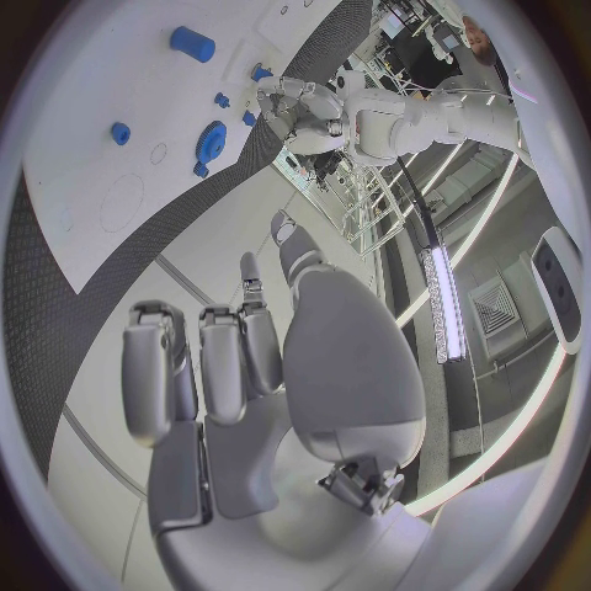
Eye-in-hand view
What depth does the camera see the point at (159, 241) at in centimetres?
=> 27.1 cm
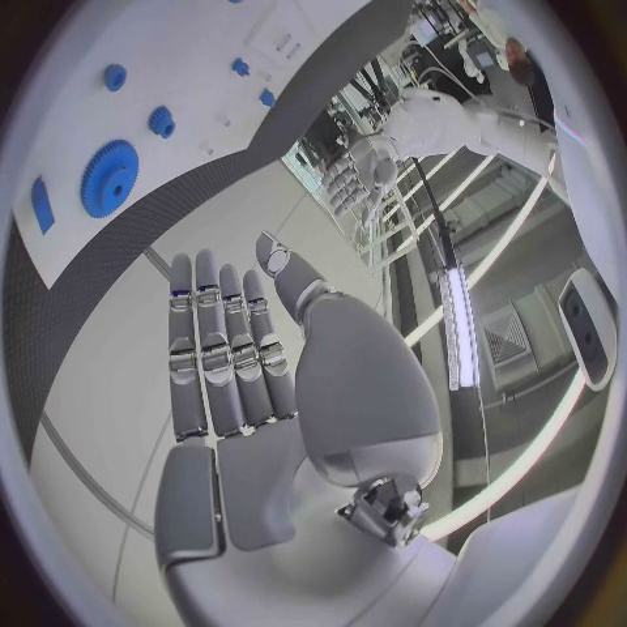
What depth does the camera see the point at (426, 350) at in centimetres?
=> 220.6 cm
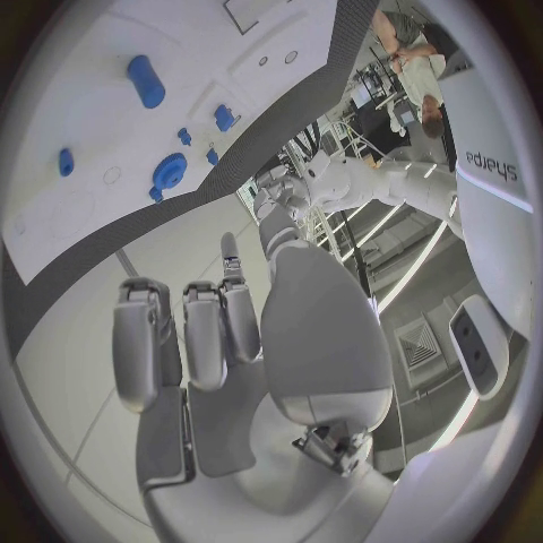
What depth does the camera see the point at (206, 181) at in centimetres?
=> 39.3 cm
